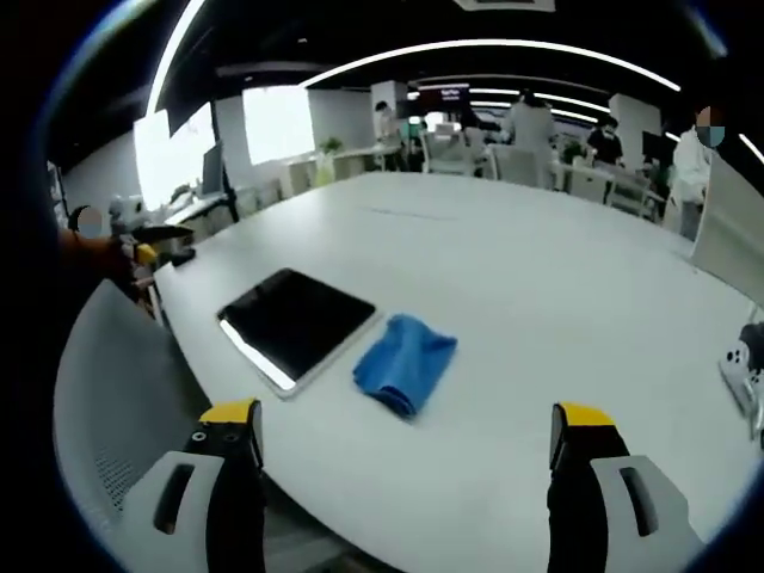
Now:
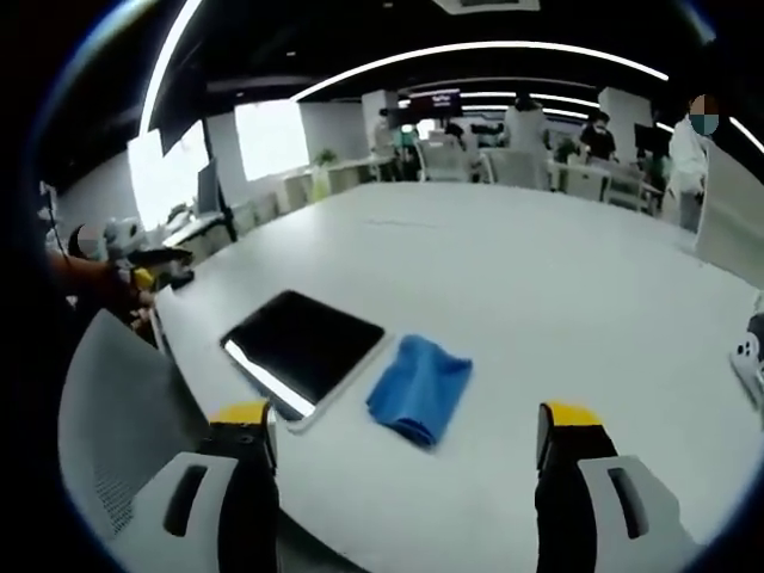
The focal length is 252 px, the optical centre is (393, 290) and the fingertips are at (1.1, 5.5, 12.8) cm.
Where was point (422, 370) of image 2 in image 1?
[407, 346]
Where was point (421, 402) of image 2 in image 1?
[405, 375]
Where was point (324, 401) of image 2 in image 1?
[313, 371]
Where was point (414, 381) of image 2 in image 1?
[400, 355]
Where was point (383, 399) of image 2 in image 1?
[369, 370]
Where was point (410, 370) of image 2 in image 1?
[396, 345]
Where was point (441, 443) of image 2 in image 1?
[421, 414]
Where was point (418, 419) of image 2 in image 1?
[401, 389]
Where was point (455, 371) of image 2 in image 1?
[439, 348]
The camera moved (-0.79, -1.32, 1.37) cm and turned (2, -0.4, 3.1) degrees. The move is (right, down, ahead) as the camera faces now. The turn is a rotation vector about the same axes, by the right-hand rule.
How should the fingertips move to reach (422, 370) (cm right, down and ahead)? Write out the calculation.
In image 1: (407, 346)
Lens distortion: too large to triangulate
Depth ≈ 21.9 cm
Right of the camera ≈ 2.6 cm
Down from the camera ≈ 7.3 cm
Offset = (right, down, depth) - fingertips = (2.6, 7.3, 21.9) - (1.1, 5.5, 12.8) = (1.5, 1.8, 9.1) cm
Would closing now pinch that exact spot? no
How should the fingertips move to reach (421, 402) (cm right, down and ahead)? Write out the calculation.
In image 1: (405, 375)
Lens distortion: too large to triangulate
Depth ≈ 19.1 cm
Right of the camera ≈ 2.4 cm
Down from the camera ≈ 9.2 cm
Offset = (right, down, depth) - fingertips = (2.4, 9.2, 19.1) - (1.1, 5.5, 12.8) = (1.3, 3.7, 6.3) cm
Would closing now pinch that exact spot? no
